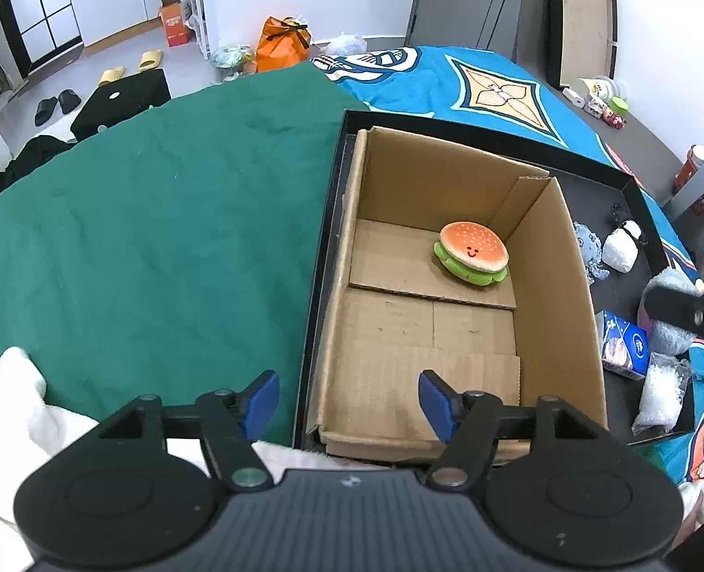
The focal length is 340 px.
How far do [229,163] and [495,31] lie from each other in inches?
47.94

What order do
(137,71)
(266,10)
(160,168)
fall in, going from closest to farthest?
(160,168), (266,10), (137,71)

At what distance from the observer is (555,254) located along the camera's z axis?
20.7cm

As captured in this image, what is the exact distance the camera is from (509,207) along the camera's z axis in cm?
25.1

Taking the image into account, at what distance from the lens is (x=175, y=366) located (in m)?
0.231

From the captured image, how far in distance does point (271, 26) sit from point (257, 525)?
134.3 centimetres

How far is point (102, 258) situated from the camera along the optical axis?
26.9cm

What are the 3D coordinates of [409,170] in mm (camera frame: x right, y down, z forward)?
(42, -85, 241)

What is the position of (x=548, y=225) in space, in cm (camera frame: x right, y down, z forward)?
(14.3, -4.5, 21.8)

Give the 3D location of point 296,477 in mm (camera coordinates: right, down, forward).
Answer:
(-11, 36, 58)

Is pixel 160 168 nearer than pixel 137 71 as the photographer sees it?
Yes

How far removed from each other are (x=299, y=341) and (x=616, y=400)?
0.293m

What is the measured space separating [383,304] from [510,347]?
0.108 metres

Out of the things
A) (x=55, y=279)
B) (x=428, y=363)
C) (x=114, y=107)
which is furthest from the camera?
(x=114, y=107)

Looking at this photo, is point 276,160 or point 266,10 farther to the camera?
point 266,10

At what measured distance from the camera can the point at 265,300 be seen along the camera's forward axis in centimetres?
26.3

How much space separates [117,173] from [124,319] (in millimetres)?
196

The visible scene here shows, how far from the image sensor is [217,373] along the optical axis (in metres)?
0.231

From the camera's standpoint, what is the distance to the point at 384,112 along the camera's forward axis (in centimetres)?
34.1

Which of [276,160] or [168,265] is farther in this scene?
[276,160]

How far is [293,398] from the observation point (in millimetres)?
227

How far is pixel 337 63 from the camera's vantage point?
429 mm

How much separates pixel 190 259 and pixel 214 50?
1.316 m
